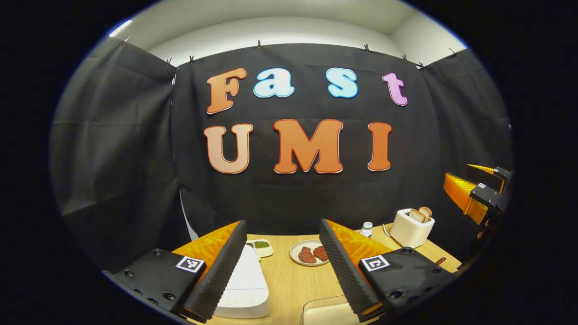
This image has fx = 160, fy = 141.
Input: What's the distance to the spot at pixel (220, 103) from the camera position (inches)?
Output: 33.9 inches
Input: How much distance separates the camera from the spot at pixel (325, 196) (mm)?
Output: 809 millimeters
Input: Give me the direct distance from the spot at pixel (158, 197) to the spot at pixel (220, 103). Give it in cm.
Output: 80.2 centimeters
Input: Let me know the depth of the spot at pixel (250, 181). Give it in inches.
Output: 34.1 inches
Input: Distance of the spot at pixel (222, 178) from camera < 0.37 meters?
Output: Nope
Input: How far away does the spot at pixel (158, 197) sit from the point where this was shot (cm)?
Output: 71.5 centimeters
